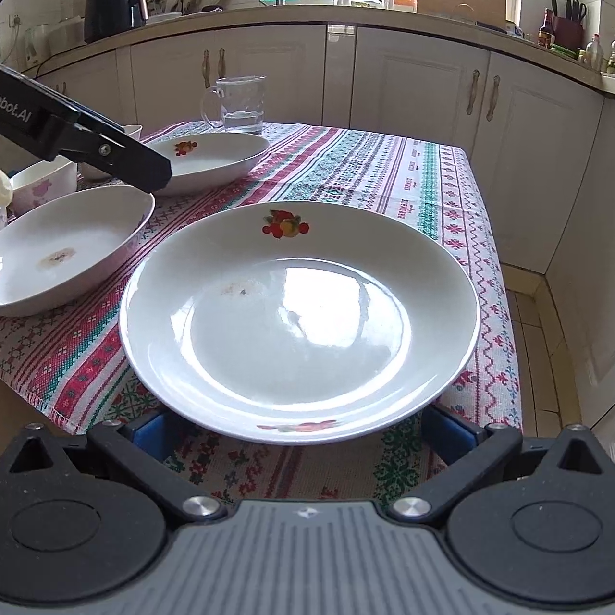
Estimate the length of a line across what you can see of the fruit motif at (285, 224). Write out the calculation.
True span ≈ 3.1 cm
Endpoints: (264, 220), (308, 230)
Span in the image = sqrt((308 - 264)^2 + (230 - 220)^2) = 45 px
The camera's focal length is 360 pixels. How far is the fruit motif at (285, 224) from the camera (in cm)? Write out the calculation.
Depth = focal length * true span / span in the image = 360 * 3.1 / 45 = 24.8 cm
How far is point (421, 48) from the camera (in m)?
0.74
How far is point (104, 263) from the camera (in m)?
0.19
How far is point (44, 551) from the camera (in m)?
0.04
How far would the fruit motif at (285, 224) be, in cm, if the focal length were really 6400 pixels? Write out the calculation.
Depth = focal length * true span / span in the image = 6400 * 3.1 / 45 = 440.9 cm
